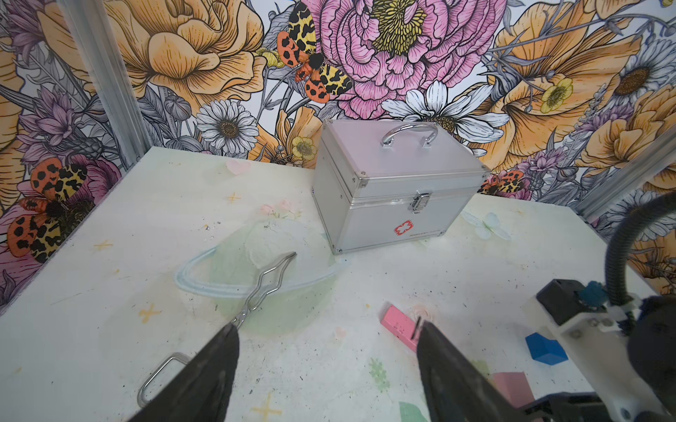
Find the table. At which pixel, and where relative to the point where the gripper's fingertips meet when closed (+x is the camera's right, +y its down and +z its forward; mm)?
[110, 292], offset (-287, 59, 217)

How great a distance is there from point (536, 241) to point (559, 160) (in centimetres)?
21.6

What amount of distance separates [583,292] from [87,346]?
0.502 m

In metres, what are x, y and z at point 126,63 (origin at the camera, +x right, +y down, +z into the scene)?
(-0.374, -0.240, 0.436)

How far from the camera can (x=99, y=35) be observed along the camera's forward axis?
0.392 metres

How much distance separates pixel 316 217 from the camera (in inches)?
18.55

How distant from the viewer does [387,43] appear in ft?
1.391

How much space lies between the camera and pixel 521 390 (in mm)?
250

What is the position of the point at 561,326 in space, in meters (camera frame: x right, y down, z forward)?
(0.196, 0.098, 0.201)

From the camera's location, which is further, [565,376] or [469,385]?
[565,376]

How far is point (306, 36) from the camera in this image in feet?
1.362

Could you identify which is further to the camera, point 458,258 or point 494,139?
point 494,139

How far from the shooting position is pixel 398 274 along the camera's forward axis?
0.415m

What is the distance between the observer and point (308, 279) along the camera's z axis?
0.377 m

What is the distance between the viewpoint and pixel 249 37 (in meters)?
0.415

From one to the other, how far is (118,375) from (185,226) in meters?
0.200

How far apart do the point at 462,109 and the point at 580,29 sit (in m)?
0.207

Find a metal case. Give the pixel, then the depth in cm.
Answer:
(395, 190), 34.6 cm

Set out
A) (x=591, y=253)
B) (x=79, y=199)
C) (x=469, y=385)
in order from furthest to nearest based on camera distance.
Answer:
1. (x=591, y=253)
2. (x=79, y=199)
3. (x=469, y=385)
